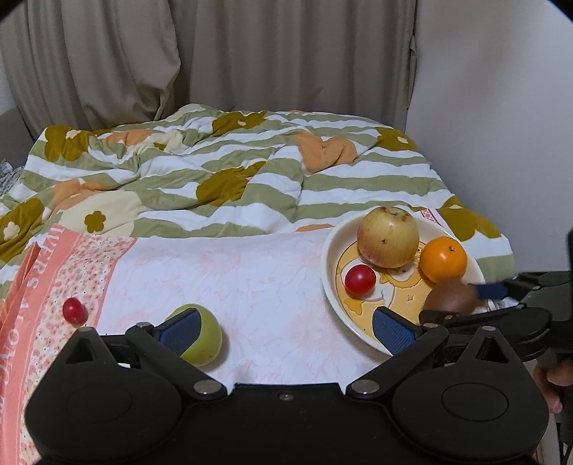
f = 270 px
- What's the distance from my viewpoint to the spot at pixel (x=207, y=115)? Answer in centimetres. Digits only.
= 101.8
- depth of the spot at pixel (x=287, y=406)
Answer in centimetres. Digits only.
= 5.6
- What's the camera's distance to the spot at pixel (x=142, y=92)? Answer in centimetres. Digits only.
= 96.1
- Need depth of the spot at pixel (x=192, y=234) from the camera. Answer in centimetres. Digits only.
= 59.0
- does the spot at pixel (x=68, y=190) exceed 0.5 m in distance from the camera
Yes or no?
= Yes.
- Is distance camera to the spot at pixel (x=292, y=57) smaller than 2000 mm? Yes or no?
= Yes.
